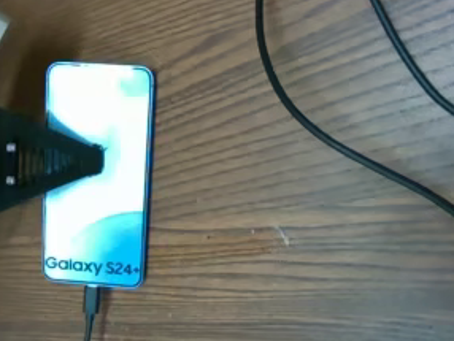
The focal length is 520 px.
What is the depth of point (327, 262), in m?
0.317
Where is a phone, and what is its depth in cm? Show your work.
Location: (99, 94)
Edge pixels: (95, 284), (100, 64)
Apparent span = sqrt((100 - 95)^2 + (284 - 64)^2) = 220 px
Physical span ≈ 16.2 cm
Depth = focal length * physical span / apparent span = 520 * 16.2 / 220 = 38.3 cm
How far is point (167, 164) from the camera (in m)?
0.365
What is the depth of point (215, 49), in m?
0.339
